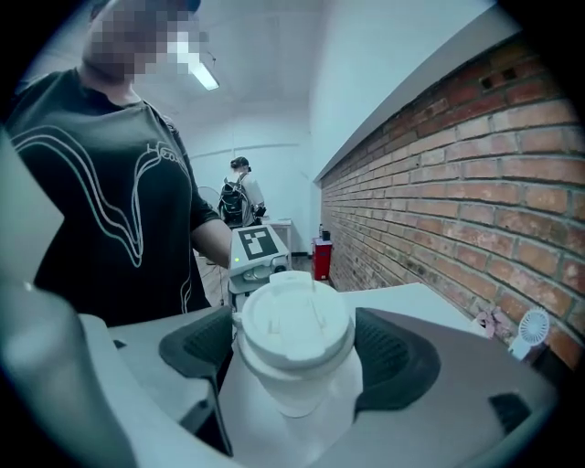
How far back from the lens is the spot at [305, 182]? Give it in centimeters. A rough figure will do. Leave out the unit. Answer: 229
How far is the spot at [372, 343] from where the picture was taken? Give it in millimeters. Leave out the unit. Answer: 56
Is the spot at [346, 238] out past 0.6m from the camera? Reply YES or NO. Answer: YES
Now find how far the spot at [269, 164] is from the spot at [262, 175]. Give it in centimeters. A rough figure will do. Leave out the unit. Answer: 23
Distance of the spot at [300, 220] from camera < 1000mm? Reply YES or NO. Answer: NO
